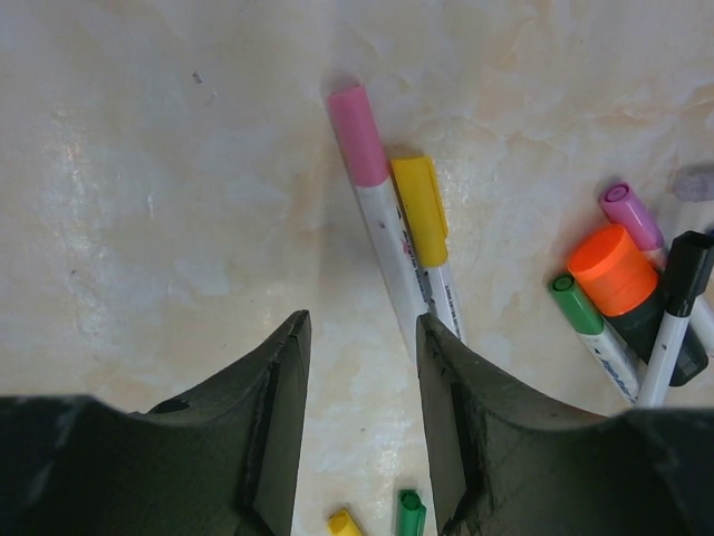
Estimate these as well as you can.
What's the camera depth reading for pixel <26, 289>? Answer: 5.9 in
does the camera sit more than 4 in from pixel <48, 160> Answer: Yes
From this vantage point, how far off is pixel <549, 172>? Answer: 6.5 in
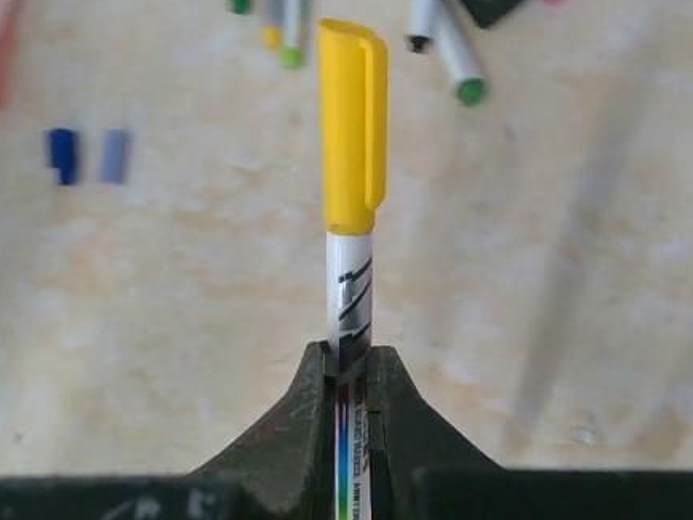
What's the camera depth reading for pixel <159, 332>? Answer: 13.5 in
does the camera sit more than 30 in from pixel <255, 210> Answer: No
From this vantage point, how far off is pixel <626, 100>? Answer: 8.9 in
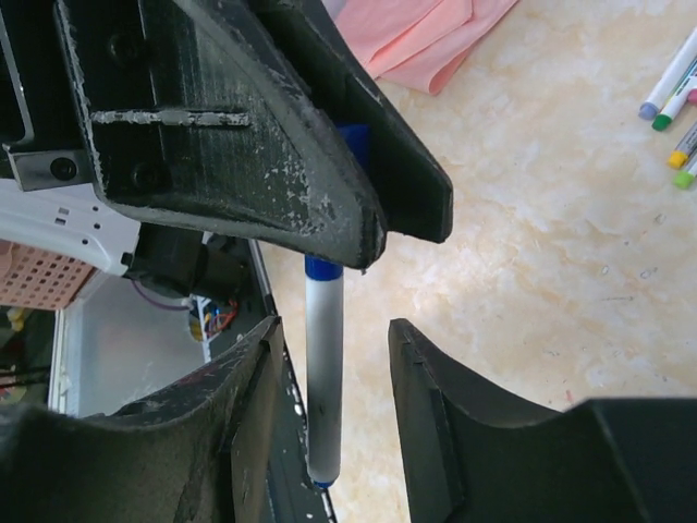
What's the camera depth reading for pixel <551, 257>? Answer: 12.7 in
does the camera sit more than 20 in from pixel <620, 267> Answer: No
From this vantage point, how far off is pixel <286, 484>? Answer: 16.1 in
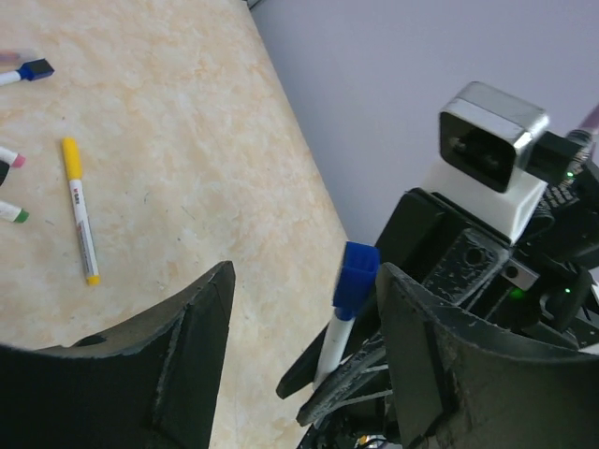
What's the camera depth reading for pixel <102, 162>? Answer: 14.8 in
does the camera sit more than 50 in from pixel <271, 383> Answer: No
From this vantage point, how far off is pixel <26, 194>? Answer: 12.2 in
